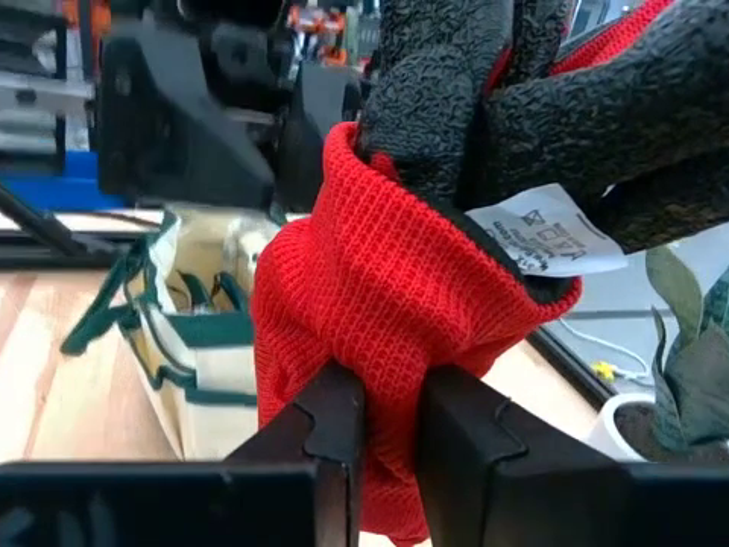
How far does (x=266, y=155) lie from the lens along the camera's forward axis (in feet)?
0.664

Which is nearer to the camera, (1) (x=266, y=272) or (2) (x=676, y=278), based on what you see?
(1) (x=266, y=272)

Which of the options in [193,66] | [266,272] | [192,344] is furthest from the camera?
[192,344]

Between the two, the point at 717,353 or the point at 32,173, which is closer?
the point at 32,173

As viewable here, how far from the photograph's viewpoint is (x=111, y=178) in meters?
0.166

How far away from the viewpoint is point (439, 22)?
0.315ft

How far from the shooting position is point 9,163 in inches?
6.44

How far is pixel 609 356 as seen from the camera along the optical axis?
87.95 inches

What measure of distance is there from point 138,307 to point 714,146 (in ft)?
0.941

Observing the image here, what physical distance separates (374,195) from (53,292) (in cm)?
53.0

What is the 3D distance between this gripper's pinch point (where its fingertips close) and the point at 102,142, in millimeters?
124

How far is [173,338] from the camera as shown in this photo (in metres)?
0.270

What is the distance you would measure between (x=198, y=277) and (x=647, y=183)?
1.242 ft

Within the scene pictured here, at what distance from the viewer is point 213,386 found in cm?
27.7

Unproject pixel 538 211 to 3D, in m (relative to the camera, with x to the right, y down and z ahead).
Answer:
(0.033, -0.012, 0.095)

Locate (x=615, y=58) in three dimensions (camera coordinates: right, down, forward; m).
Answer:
(0.044, -0.038, 0.089)

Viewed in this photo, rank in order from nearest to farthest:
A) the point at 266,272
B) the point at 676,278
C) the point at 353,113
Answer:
the point at 266,272
the point at 353,113
the point at 676,278

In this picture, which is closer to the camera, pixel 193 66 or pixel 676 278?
pixel 193 66

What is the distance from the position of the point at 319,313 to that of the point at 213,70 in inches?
5.42

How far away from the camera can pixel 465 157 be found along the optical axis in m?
0.096

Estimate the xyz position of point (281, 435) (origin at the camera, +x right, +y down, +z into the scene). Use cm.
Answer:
(-1.1, 2.1, 6.3)

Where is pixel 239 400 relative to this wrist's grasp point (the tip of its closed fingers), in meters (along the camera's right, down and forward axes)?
(-0.076, 0.054, 0.170)

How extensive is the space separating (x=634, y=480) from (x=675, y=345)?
333 mm

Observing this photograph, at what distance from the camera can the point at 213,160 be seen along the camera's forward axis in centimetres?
14.7

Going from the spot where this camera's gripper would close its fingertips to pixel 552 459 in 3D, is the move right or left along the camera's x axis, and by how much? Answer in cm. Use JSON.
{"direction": "right", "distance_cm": 1.9}

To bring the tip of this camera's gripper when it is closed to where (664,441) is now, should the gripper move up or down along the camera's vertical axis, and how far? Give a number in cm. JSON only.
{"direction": "down", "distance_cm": 9.8}
